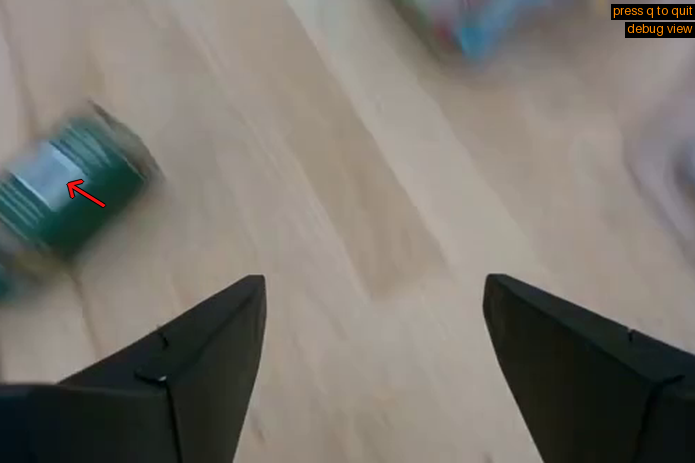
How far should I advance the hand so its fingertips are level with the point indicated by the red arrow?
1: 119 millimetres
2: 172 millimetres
1
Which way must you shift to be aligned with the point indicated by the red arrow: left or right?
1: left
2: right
1
